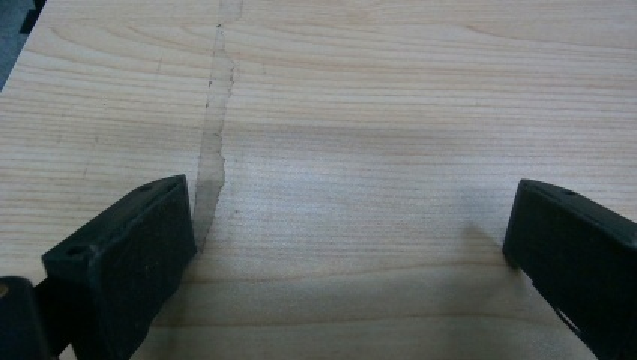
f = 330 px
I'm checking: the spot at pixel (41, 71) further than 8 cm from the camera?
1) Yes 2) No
1
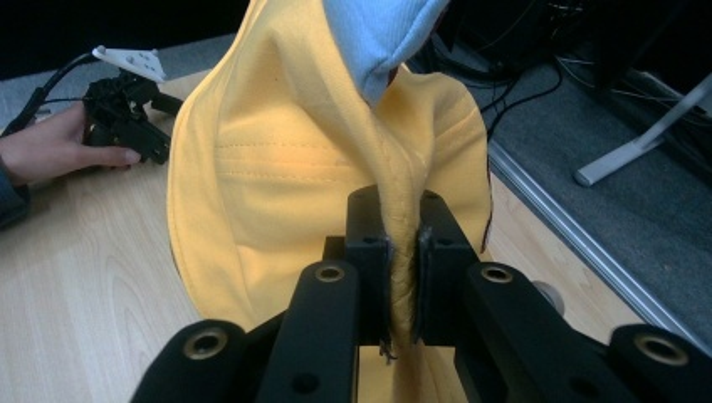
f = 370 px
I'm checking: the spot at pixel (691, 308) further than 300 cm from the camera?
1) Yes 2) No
2
